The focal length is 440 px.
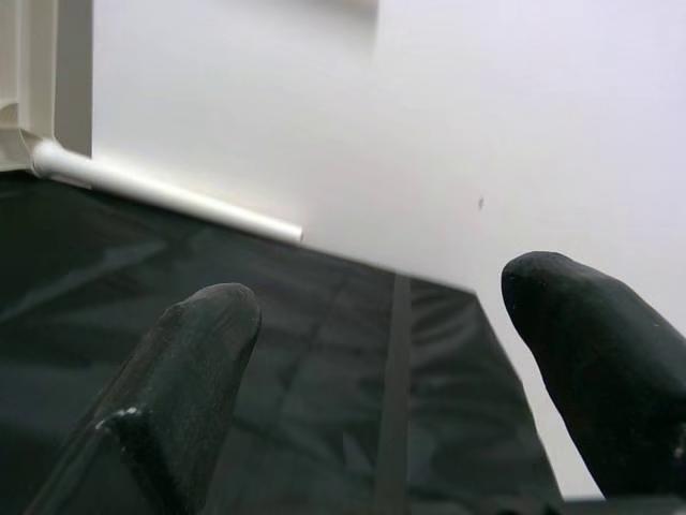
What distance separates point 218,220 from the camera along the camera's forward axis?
58.8 cm

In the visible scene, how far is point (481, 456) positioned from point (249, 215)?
16.41 inches

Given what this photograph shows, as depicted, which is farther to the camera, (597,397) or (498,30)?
(498,30)

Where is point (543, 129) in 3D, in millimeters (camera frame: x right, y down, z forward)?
(244, -146, 518)

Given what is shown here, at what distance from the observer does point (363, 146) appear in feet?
1.80

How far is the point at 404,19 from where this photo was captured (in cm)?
50.0

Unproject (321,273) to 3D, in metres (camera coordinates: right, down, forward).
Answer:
(-0.025, 0.027, 0.537)

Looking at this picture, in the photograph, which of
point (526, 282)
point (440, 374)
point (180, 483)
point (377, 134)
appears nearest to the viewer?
point (180, 483)

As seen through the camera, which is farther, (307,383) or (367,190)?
(367,190)

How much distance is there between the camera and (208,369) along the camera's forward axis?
71 millimetres

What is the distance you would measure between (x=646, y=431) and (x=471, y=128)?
1.681 ft

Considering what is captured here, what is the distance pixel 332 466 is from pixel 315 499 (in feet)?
0.09

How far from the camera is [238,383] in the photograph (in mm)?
84

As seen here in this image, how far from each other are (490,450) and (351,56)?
1.453 feet

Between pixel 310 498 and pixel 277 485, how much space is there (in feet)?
0.06

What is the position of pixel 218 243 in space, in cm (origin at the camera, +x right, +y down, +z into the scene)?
(-14.9, -0.9, 52.3)

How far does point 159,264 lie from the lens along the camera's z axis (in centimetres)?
41.8

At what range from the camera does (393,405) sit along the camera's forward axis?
1.064 ft

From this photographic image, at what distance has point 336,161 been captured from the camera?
1.837ft

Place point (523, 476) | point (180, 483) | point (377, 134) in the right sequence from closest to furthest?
point (180, 483) → point (523, 476) → point (377, 134)

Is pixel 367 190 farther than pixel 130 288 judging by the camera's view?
Yes

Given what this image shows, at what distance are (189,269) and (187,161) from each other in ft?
0.73

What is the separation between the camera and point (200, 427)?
6.7 centimetres
